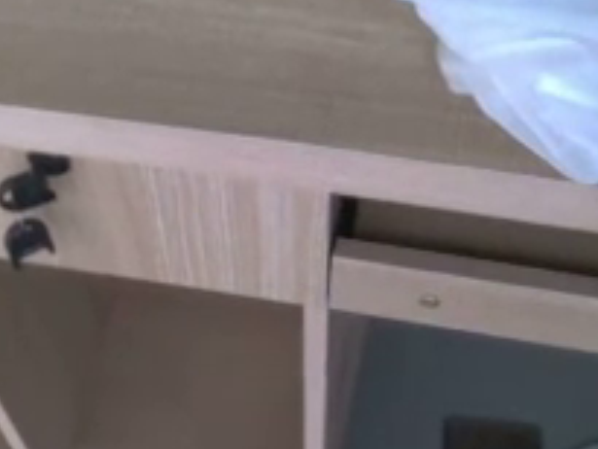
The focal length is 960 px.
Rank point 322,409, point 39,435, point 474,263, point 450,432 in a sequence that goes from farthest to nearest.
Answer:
point 450,432 → point 39,435 → point 322,409 → point 474,263

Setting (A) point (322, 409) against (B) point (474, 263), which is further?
(A) point (322, 409)

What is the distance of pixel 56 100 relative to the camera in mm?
457

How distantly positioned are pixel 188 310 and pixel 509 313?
60.9cm

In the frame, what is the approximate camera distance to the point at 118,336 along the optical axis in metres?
1.07

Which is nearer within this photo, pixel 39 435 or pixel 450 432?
pixel 39 435

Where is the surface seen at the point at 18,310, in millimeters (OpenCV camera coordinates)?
(-246, 76, 812)

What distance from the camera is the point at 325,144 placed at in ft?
1.45

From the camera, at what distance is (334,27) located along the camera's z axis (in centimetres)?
49.1

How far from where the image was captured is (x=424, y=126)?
450mm

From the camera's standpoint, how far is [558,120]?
0.41 metres

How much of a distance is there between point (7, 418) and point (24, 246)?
36.5cm

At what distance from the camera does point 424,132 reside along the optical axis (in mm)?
447

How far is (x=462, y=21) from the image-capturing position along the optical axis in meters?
0.41

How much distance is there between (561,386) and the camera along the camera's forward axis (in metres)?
1.18

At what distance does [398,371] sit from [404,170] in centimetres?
78.3

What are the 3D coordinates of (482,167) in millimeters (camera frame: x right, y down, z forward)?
(82, -24, 436)

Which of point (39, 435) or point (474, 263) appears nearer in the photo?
point (474, 263)

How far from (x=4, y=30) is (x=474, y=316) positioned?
302 mm

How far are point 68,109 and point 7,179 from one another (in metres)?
0.06

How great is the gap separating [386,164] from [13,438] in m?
0.56

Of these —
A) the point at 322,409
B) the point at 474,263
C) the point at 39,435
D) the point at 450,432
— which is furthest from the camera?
the point at 450,432

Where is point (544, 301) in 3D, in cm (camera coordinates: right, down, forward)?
(13.5, 4.4, 53.0)
